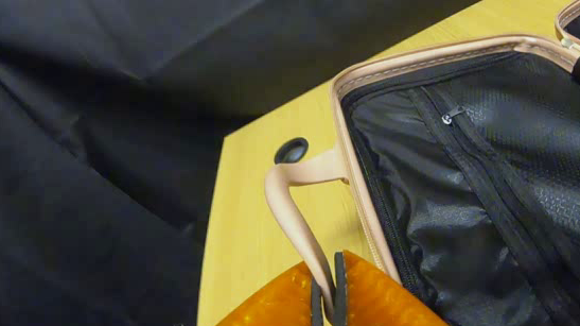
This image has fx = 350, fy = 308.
(1) Check which of pixel 257,279 and pixel 199,98 is farther from the camera.
Solution: pixel 199,98
(2) Estimate the distance from the camera to pixel 182,220. No need to be exact.
Solution: approximately 27 inches
(3) How far off is pixel 443,4 from whoever took this picture? No need to be exact.
Solution: approximately 17 inches
(4) What's the camera's distance to pixel 404,213? No need to be exact.
Solution: approximately 8 inches
